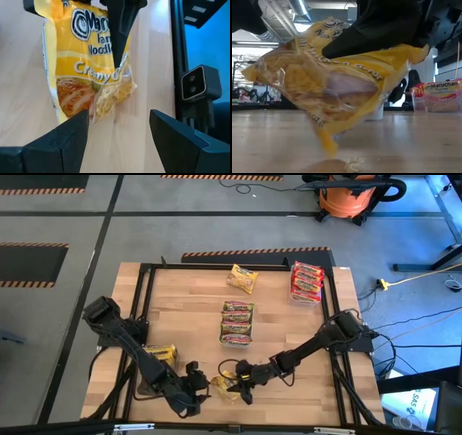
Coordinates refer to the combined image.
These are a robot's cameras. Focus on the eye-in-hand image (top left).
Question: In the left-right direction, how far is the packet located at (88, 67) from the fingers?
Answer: left 2.4 cm

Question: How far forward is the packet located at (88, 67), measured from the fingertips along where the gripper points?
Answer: approx. 3.2 cm

